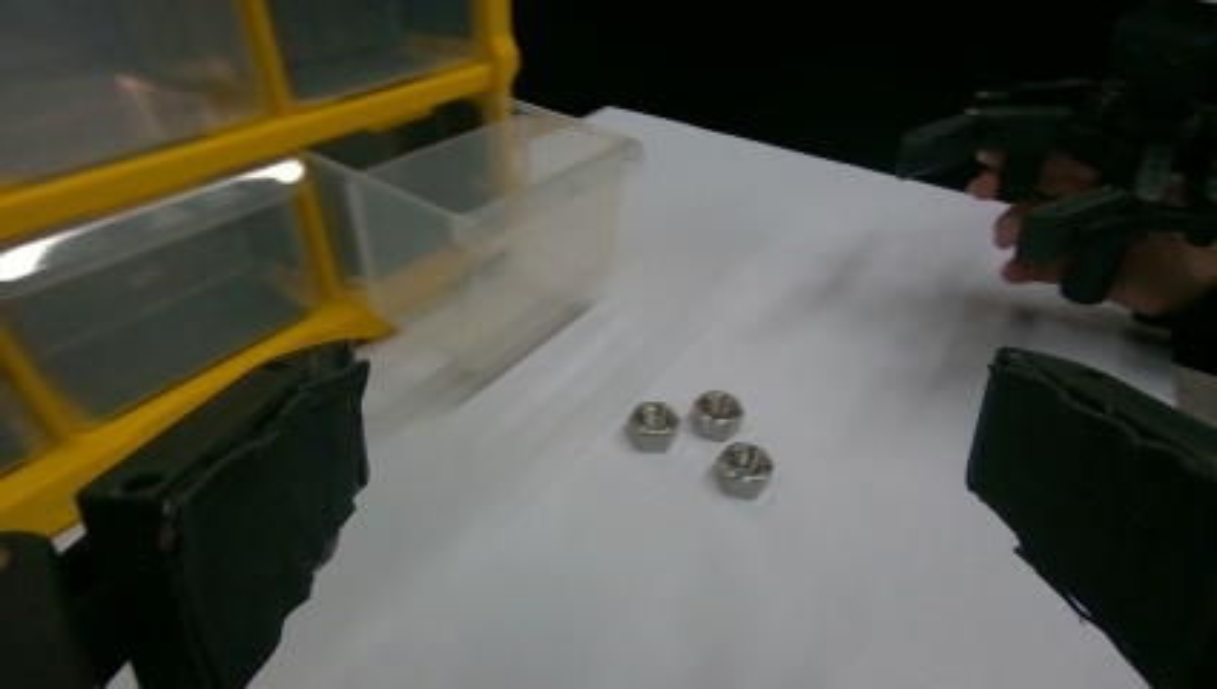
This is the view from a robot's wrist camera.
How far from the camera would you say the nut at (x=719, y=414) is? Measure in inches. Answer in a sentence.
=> The camera sees the nut at (x=719, y=414) at a depth of 11.8 in.
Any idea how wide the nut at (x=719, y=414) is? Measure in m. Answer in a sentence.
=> The nut at (x=719, y=414) measures 0.024 m across.
